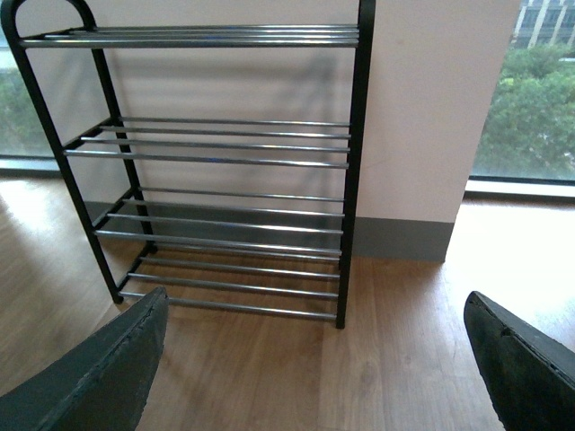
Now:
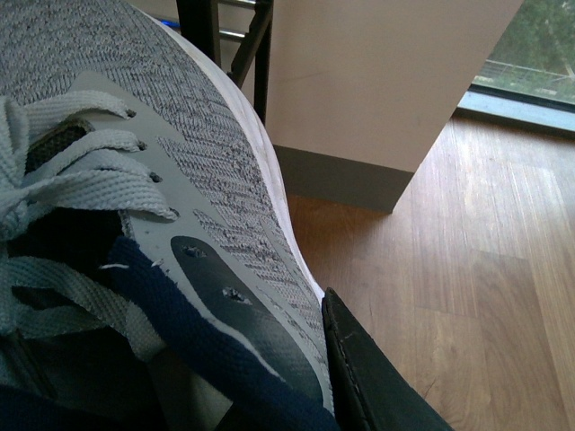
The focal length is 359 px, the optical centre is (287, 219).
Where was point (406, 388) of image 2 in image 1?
on the gripper
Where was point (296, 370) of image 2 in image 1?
on the gripper
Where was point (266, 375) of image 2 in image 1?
on the gripper
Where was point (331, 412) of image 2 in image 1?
on the gripper
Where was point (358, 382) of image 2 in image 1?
on the gripper
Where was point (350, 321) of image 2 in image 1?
on the gripper
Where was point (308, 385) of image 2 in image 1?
on the gripper
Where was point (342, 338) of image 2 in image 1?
on the gripper
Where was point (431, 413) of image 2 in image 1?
on the gripper
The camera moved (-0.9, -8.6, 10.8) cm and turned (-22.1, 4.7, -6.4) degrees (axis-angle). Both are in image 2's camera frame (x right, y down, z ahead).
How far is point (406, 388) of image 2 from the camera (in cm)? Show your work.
In image 1: it moves with the camera, so can't triangulate
Depth by eye ≈ 6.6 cm
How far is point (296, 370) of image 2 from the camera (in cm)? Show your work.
In image 1: it moves with the camera, so can't triangulate
Depth by eye ≈ 6.7 cm
